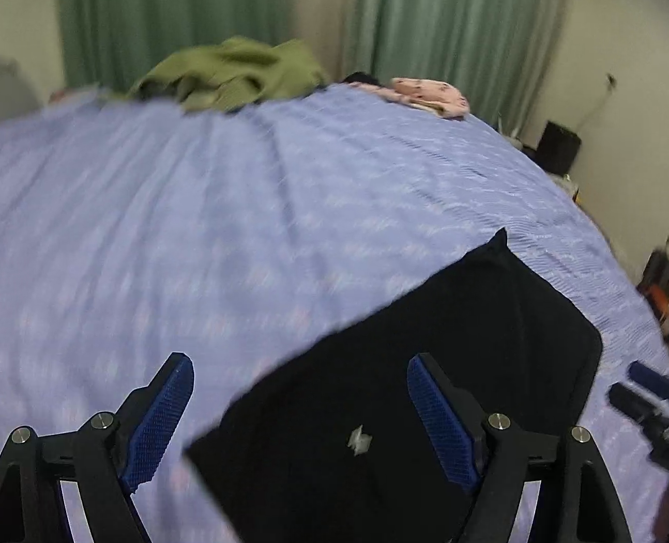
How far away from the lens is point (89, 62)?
44.24 inches

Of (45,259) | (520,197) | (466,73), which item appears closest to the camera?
(45,259)

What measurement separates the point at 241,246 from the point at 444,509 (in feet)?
1.137

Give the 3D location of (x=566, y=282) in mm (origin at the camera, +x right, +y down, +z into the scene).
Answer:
(415, 18, 453)

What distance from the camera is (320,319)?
319 mm

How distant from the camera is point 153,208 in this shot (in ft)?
1.274

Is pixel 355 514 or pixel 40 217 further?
pixel 40 217

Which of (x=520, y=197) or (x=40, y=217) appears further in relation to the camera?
(x=520, y=197)

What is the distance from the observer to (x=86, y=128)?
0.607 m

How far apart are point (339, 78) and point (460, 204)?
1.533 meters

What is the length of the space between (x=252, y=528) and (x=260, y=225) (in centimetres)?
33.8

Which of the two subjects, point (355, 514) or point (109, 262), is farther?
point (109, 262)

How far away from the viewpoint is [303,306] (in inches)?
12.76

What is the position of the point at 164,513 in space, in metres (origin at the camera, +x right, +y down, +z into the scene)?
(-0.128, 0.195, 0.170)

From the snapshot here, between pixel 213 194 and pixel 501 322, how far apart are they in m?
0.424

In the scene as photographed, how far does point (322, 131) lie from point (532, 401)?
2.080 feet

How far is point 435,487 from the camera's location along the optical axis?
8.08 inches

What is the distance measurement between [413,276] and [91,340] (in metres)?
0.373

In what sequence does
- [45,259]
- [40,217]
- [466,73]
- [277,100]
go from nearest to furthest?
[45,259] → [40,217] → [277,100] → [466,73]

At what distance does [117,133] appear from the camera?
1.918 feet

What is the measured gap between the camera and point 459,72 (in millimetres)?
1685

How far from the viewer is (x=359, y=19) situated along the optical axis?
4.523 feet

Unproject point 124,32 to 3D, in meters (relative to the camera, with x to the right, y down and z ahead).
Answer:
(-1.102, -1.340, 1.079)
